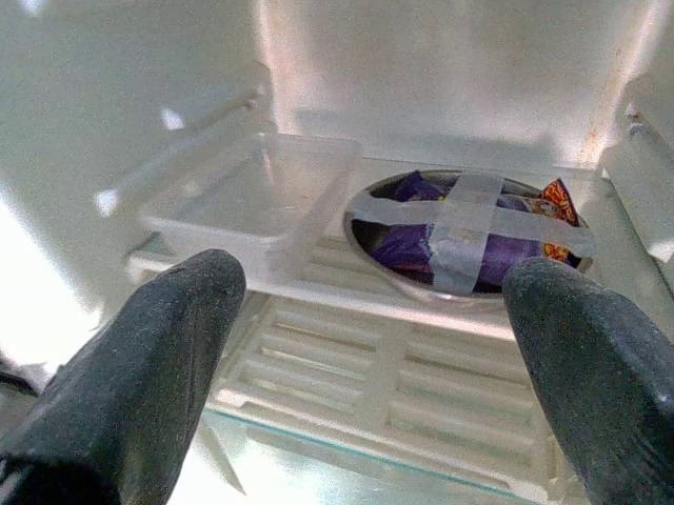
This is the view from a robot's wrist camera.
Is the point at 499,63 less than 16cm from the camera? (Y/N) N
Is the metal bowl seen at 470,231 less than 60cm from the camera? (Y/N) Y
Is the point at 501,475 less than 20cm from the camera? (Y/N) N
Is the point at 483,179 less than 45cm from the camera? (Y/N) Y
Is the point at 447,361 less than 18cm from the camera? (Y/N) N
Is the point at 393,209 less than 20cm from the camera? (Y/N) N
